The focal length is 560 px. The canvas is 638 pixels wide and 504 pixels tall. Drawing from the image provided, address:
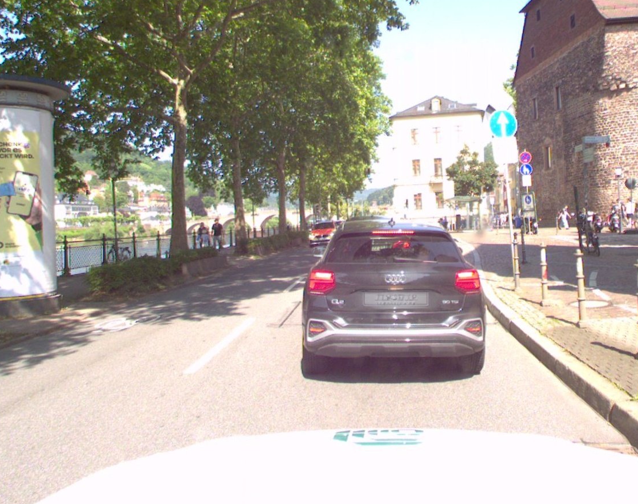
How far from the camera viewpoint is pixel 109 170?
25.1m

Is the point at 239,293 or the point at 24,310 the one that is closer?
the point at 24,310

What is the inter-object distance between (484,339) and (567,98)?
43.5 meters

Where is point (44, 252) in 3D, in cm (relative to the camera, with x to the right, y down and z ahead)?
(-505, -3, 1093)

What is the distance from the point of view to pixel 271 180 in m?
49.5

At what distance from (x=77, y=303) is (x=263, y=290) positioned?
153 inches

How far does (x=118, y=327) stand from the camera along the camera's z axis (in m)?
9.34

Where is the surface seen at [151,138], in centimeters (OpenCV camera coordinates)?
(-782, -538, 2699)

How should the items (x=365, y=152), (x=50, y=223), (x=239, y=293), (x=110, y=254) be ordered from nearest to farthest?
(x=50, y=223) → (x=239, y=293) → (x=110, y=254) → (x=365, y=152)

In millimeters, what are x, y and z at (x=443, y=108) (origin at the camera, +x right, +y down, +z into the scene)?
(15812, -17737, 67133)

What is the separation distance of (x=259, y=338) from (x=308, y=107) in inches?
934

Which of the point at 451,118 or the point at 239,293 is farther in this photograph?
the point at 451,118

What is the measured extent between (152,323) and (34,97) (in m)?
4.86

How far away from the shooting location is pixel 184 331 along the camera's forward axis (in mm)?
8311

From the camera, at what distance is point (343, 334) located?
5.01 meters

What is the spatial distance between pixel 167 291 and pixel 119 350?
7.11 meters

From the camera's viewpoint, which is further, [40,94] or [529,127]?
[529,127]

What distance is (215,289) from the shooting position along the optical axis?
540 inches

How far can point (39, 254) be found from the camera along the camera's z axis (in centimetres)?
1081

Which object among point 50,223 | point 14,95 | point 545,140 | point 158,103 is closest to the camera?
point 14,95

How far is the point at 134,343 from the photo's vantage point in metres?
7.80

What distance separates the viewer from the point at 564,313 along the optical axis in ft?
23.1

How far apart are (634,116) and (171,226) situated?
1269 inches
